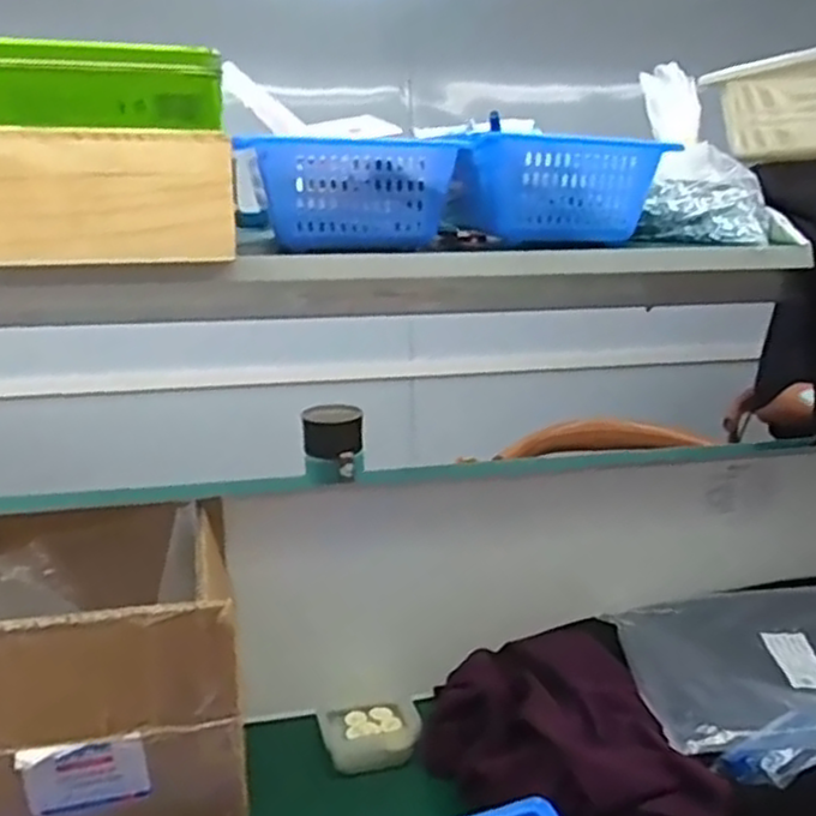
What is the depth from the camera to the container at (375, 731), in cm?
75.3
